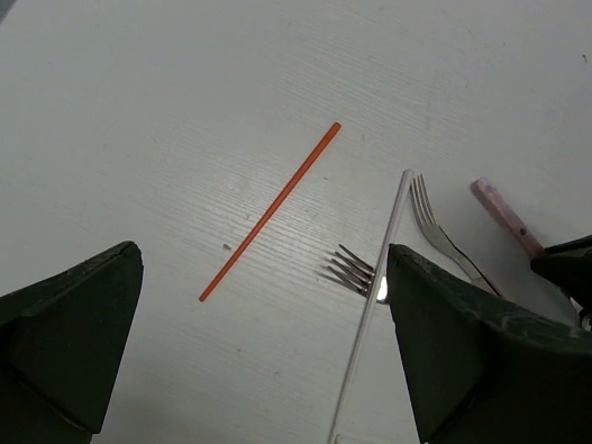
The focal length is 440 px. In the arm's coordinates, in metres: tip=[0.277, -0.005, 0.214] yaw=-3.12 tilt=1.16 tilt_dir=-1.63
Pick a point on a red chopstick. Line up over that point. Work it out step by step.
Red chopstick: pixel (335, 128)
Going straight down, the gripper lands at: (226, 292)
Gap right in the picture ≈ 0.091 m
Gap up in the picture ≈ 0.142 m
Picture right, in the arm's axes = (cos(yaw), sin(yaw)) = (cos(-3.12), sin(-3.12)) = (-1.000, -0.022)
Picture up, in the arm's axes = (-sin(yaw), cos(yaw)) = (0.022, -1.000)
Move = gap right * picture right + gap up * picture up = 0.091 * (-1.000, -0.022) + 0.142 * (0.022, -1.000) = (-0.088, -0.144) m
Target = tip + move = (0.277, -0.005) + (-0.088, -0.144) = (0.189, -0.149) m
Length of the move = sqrt((-0.088)^2 + (-0.144)^2) = 0.169 m
Lined up before the move (within 0.02 m)? 0.169 >= 0.02, so no
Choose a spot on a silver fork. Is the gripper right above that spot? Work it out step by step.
Silver fork: pixel (425, 216)
Going straight down, the gripper lands at: (226, 292)
Gap right in the picture ≈ 0.169 m
Gap up in the picture ≈ 0.066 m
Picture right, in the arm's axes = (cos(yaw), sin(yaw)) = (cos(-3.12), sin(-3.12)) = (-1.000, -0.022)
Picture up, in the arm's axes = (-sin(yaw), cos(yaw)) = (0.022, -1.000)
Move = gap right * picture right + gap up * picture up = 0.169 * (-1.000, -0.022) + 0.066 * (0.022, -1.000) = (-0.168, -0.070) m
Target = tip + move = (0.277, -0.005) + (-0.168, -0.070) = (0.109, -0.075) m
Length of the move = sqrt((-0.168)^2 + (-0.070)^2) = 0.182 m
Lined up (within 0.02 m)? 0.182 >= 0.02, so no
